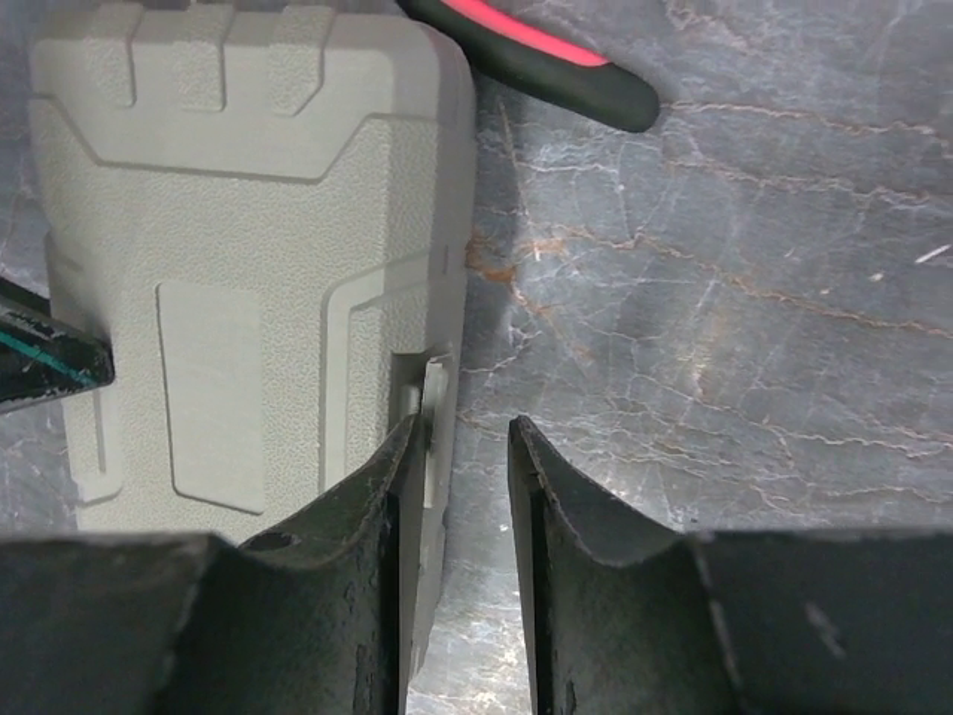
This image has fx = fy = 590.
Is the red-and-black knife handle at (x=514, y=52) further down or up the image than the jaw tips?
up
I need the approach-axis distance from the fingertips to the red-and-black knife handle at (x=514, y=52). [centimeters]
7.7 cm
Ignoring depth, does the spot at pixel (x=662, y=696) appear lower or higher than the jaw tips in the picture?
lower
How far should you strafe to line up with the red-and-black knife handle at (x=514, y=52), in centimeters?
1.4 cm right
